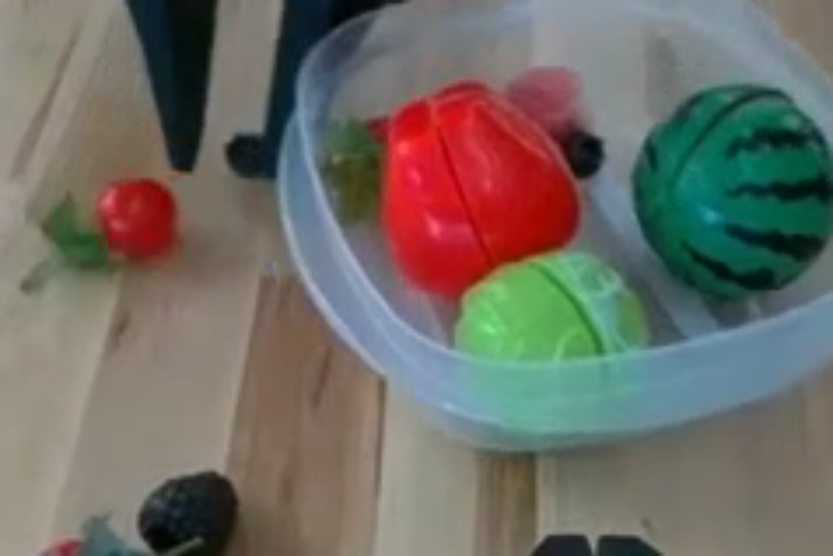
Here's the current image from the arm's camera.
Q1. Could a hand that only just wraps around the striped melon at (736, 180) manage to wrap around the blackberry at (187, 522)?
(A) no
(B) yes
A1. B

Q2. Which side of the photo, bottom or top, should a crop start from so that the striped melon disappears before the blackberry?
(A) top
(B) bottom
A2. A

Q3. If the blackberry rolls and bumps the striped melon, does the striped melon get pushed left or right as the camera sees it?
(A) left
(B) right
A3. B

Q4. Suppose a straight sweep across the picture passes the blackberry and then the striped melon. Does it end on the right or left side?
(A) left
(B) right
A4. B

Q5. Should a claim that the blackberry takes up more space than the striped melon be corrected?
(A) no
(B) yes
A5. B

